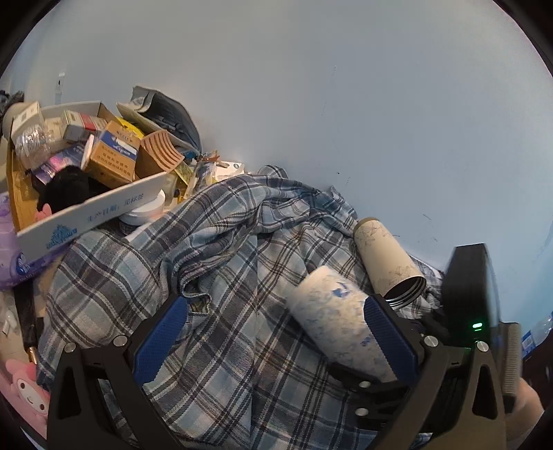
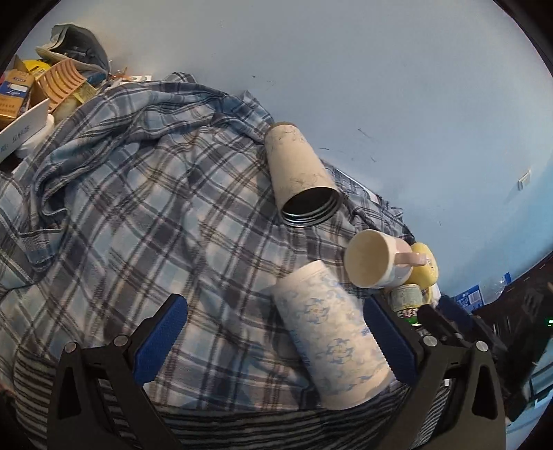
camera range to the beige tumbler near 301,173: 239 mm.
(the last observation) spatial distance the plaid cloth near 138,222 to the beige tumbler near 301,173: 185 mm.
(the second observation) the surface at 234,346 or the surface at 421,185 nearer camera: The surface at 234,346.
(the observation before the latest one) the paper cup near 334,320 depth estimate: 166 mm.
